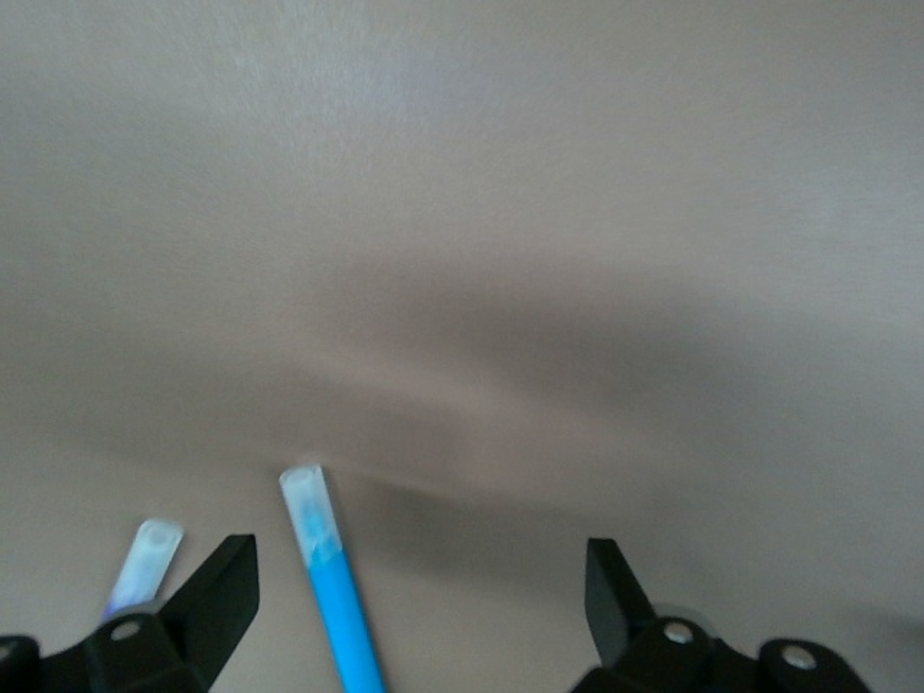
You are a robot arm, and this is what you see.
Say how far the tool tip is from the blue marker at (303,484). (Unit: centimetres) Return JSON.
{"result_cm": 6.6}
